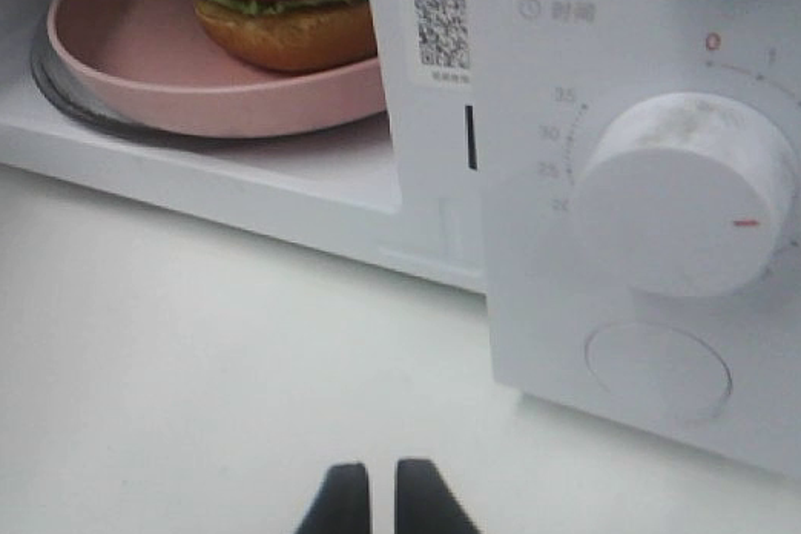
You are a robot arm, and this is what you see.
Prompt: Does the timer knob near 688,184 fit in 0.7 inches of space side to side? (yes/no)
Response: No.

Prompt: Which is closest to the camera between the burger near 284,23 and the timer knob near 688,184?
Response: The timer knob.

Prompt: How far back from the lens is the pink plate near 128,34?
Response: Approx. 14.6 inches.

